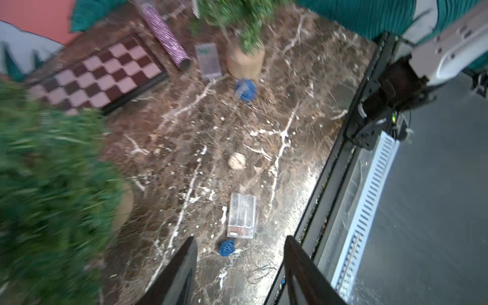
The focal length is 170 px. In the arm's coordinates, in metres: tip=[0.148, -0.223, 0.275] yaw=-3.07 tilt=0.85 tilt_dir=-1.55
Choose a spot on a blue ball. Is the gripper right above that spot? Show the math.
Blue ball: pixel (246, 90)
Where the gripper would land: (231, 227)
Error right in the image ≈ 0.034 m
Error up in the image ≈ 0.302 m
Image right, in the arm's axes = (cos(yaw), sin(yaw)) = (cos(-3.07), sin(-3.07)) = (-0.997, -0.072)
Image up, in the arm's axes = (-sin(yaw), cos(yaw)) = (0.072, -0.997)
Move = error right × image right + error up × image up = 0.034 × (-0.997, -0.072) + 0.302 × (0.072, -0.997) = (-0.012, -0.304) m
Target = tip + move = (0.148, -0.223) + (-0.012, -0.304) = (0.136, -0.527) m
Length of the move = √((-0.012)² + (-0.304)²) = 0.304 m
Lined up (within 0.02 m)? 0.304 ≥ 0.02, so no
